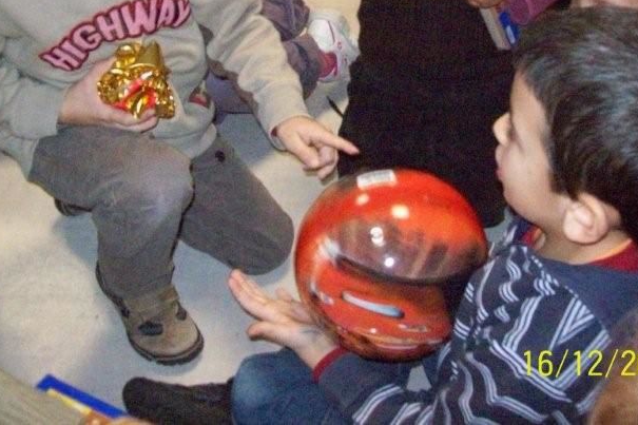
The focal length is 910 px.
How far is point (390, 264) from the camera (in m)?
1.243
